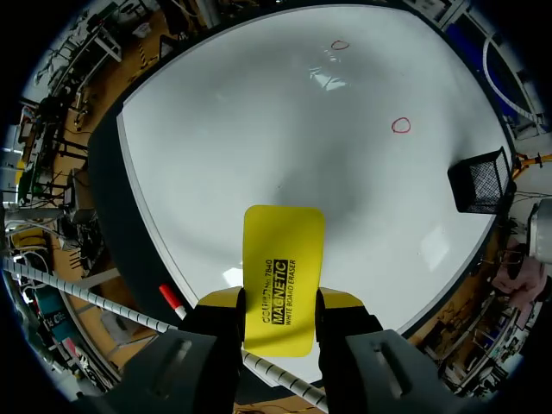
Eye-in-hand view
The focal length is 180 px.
- From this vantage point, how far off is the point at 296,252?
- Relative to the camera, the point at 296,252 sits at a depth of 3.8 in.
- How far into the scene is the point at 373,305, counting from the camera?
- The point at 373,305 is at a depth of 7.4 in.
- How far is the point at 403,268 from me, looking through this camera?
- The z-distance from the camera to the point at 403,268 is 7.3 in.
- What is the depth value of the point at 389,122?
- Seen from the camera, the point at 389,122 lies at a depth of 7.3 in.
- The point at 254,73 is how far from the camera?
- The camera sees the point at 254,73 at a depth of 7.5 in.
- What's the camera's distance to the point at 350,159?
- From where the picture was taken, the point at 350,159 is about 7.4 in away.
